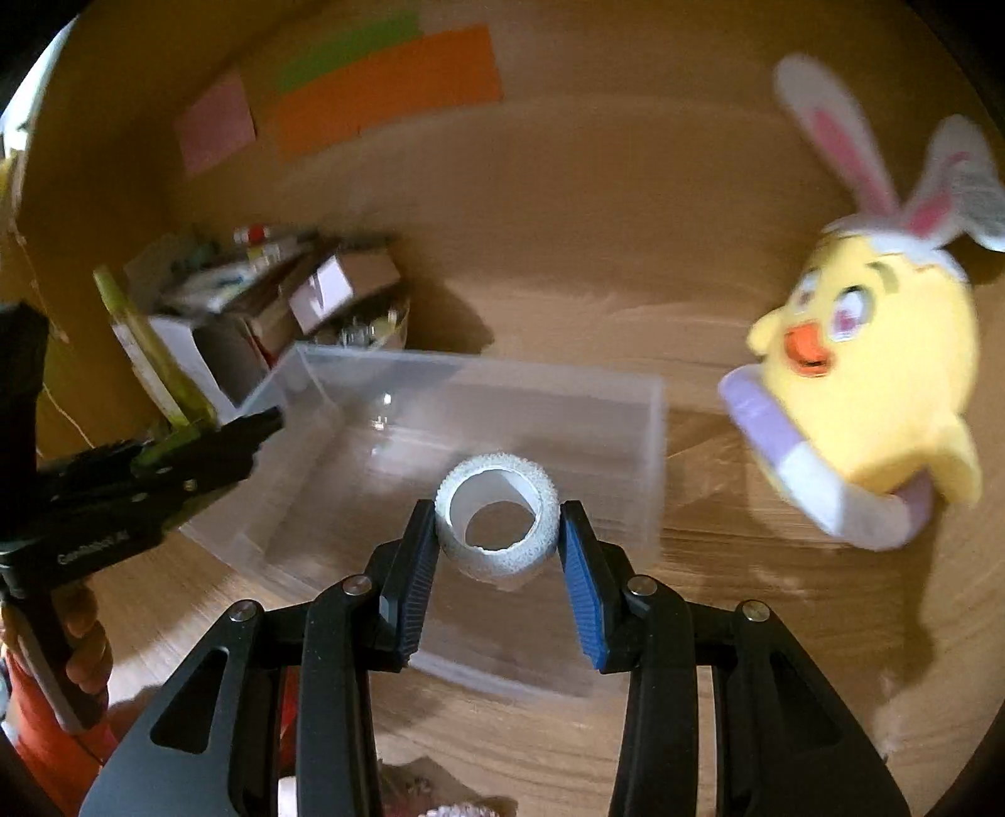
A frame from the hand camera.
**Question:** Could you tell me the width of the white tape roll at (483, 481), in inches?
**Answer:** Around 1.6 inches across.

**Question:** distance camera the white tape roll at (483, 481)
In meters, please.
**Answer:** I'd say 0.129 meters.

